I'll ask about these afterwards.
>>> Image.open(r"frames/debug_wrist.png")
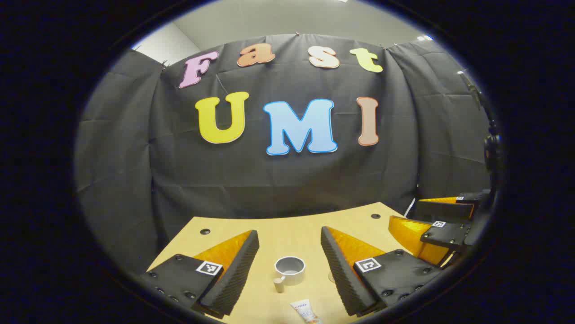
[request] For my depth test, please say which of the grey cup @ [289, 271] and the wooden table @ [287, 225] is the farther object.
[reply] wooden table
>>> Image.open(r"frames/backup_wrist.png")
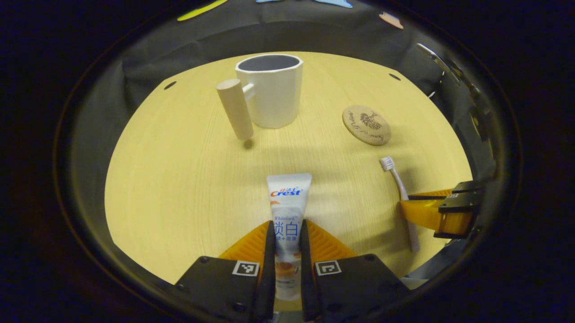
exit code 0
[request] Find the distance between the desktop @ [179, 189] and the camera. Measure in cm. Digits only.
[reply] 16.2
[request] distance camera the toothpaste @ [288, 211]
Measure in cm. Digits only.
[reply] 12.9
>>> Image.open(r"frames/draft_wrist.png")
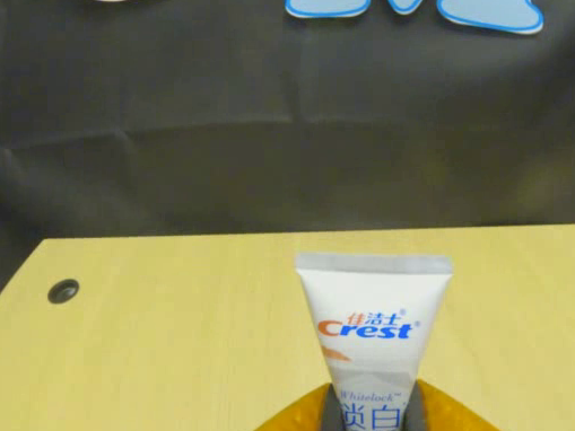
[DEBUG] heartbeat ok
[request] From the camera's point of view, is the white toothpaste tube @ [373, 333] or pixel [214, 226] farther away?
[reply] pixel [214, 226]
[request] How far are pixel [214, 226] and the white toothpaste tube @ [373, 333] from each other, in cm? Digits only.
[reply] 54.6
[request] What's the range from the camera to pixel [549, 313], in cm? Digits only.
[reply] 36.1
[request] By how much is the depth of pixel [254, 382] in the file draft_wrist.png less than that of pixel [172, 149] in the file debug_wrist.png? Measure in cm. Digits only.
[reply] 34.2
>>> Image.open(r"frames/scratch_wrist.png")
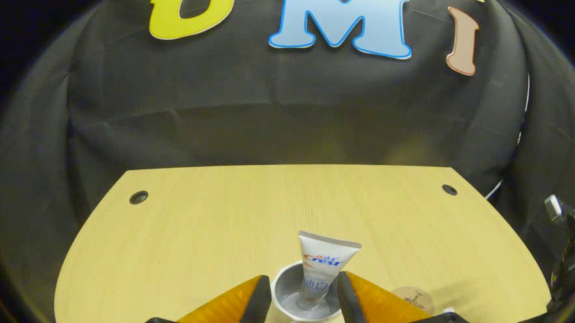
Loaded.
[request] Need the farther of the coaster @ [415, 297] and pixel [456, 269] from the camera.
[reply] pixel [456, 269]
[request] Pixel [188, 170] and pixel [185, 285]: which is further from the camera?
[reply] pixel [188, 170]
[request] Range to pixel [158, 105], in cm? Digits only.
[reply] 52.3
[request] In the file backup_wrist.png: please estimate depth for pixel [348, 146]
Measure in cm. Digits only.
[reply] 19.4
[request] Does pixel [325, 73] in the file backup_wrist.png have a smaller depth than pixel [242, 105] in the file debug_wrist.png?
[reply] yes
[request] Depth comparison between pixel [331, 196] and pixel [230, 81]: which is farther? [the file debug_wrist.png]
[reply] pixel [331, 196]
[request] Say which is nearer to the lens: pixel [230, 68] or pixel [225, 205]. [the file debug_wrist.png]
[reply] pixel [230, 68]
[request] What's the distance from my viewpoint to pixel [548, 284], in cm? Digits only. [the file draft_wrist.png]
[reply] 41.3
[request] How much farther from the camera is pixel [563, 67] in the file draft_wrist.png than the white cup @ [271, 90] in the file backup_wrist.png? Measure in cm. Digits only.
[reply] 28.1
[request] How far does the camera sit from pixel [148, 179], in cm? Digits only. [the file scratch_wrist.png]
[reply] 53.5
